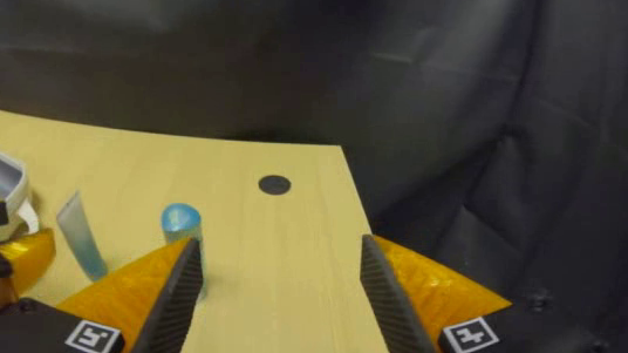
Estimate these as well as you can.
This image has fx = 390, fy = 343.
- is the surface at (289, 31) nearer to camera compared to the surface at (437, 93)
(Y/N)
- Y.
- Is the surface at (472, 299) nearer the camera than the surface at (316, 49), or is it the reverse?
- The surface at (472, 299).
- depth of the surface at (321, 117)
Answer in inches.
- 31.1 inches.
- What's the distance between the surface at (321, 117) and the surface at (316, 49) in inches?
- 6.5 inches.
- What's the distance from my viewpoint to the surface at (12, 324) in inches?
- 2.7 inches.
